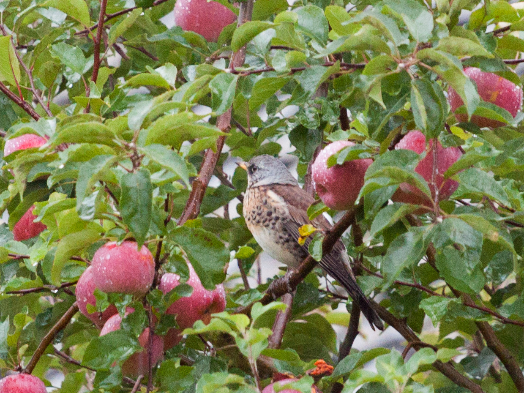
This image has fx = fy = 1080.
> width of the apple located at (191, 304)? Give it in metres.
0.070
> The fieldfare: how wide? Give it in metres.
0.085
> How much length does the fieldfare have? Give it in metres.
0.263
